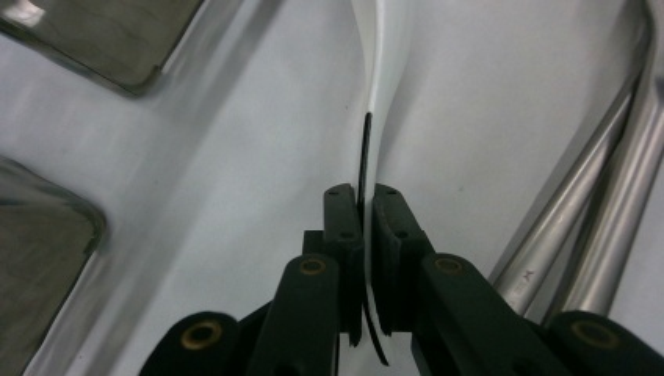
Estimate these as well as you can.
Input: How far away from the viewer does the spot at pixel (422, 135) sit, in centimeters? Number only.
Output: 11.3
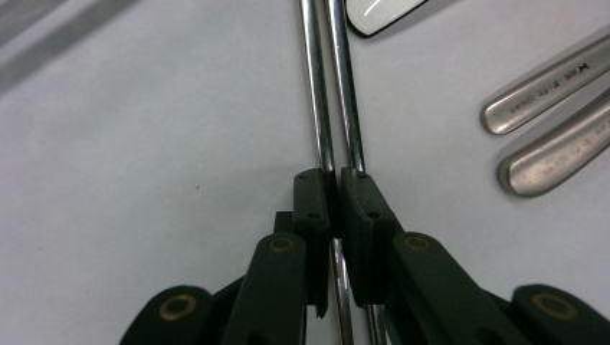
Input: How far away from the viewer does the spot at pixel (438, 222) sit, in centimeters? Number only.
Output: 10.9
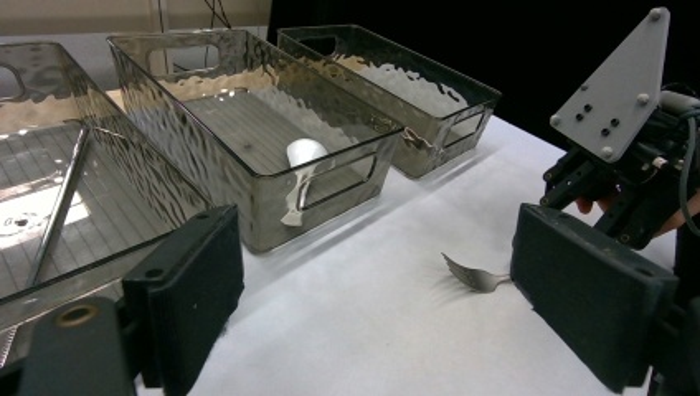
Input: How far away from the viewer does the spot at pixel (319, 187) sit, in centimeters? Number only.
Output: 34.5
